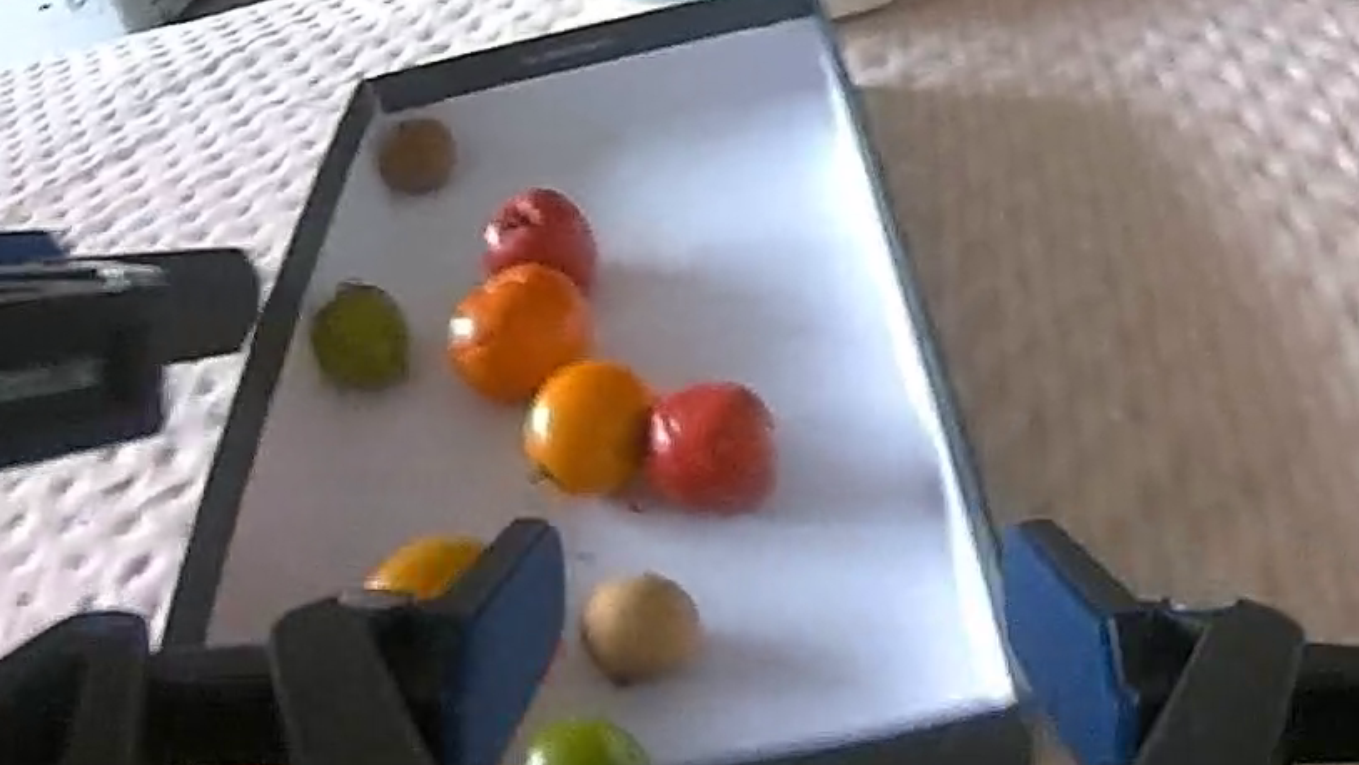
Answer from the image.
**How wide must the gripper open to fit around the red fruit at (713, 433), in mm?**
About 29 mm

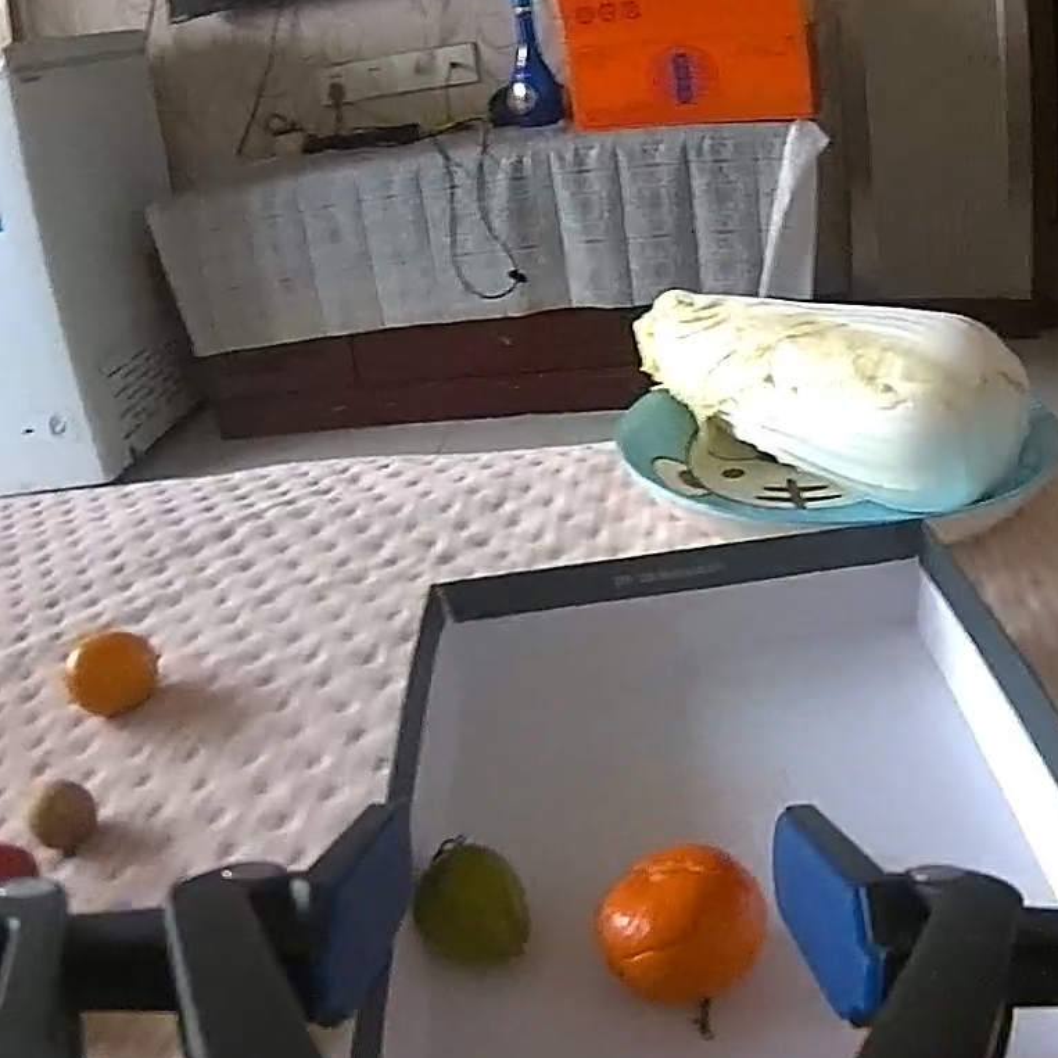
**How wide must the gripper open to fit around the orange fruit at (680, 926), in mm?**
About 38 mm

